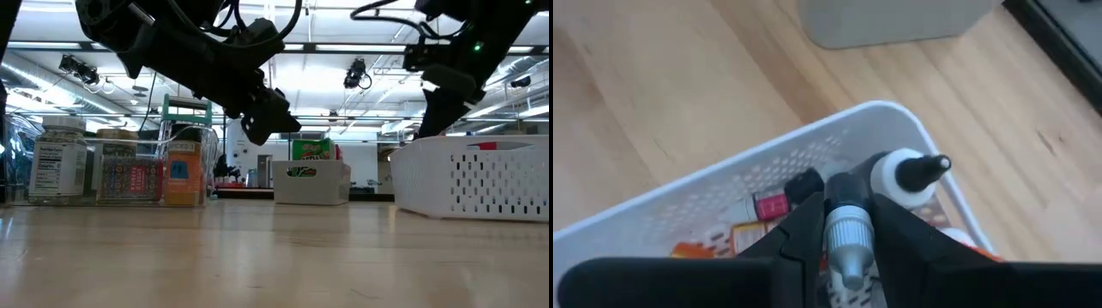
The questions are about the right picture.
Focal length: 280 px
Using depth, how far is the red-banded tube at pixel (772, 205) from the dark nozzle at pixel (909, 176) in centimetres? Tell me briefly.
~9.6 centimeters

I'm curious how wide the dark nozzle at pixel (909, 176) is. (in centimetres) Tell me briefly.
That'd be about 1.2 centimeters.

